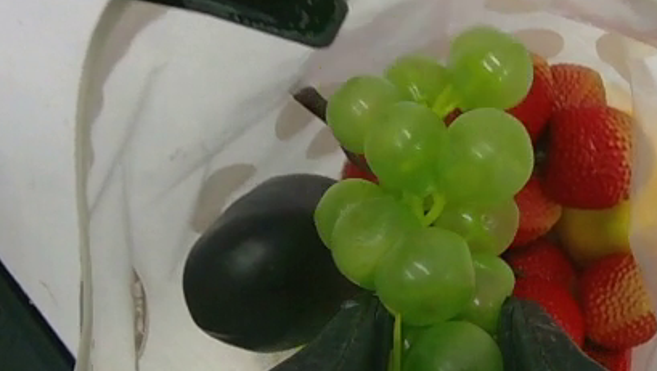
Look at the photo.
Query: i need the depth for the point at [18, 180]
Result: Approximately 42.0 cm.
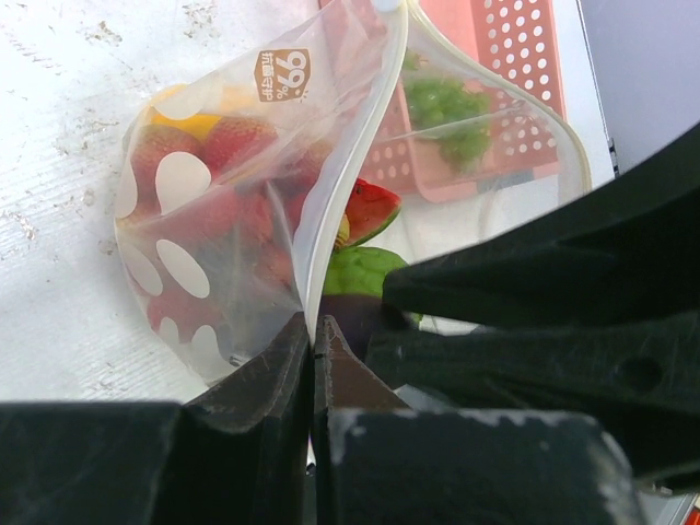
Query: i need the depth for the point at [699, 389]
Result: Approximately 9.1 cm.
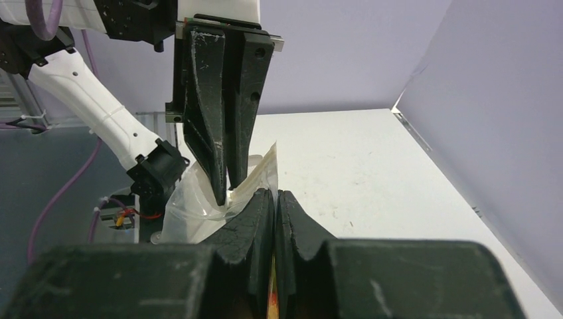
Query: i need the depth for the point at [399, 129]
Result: Approximately 92.8 cm.
